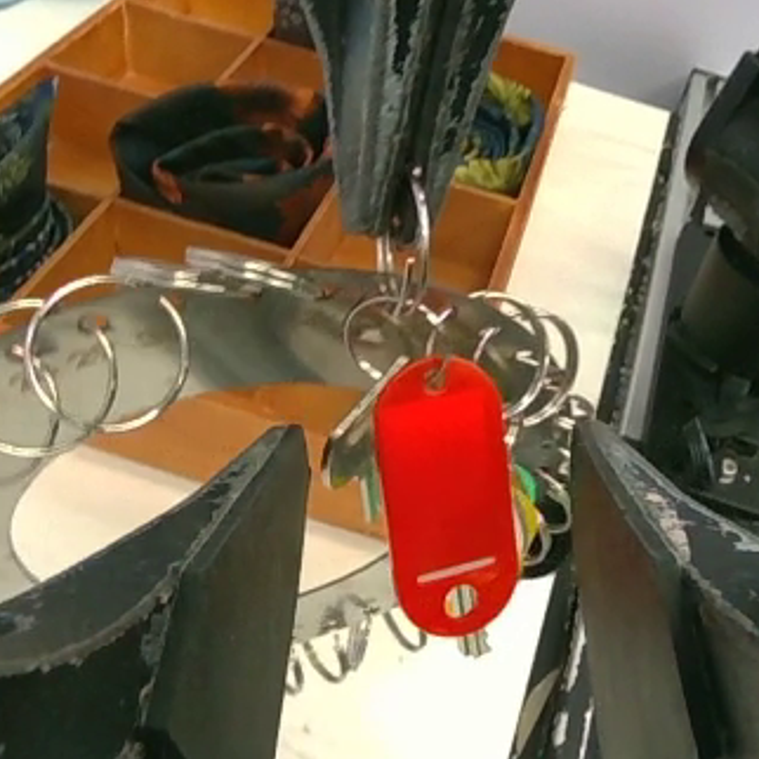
**Question:** So how long's the red key tag?
**Answer:** It's about 1.9 inches long.

**Question:** gripper aperture needed for the red key tag?
**Answer:** Just about 0.8 inches.

**Question:** camera to the red key tag distance pls
**Answer:** It's roughly 5.7 inches from the lens.

**Question:** I want to know how far the tray is from the camera.
**Answer:** Looks like 20.3 inches.

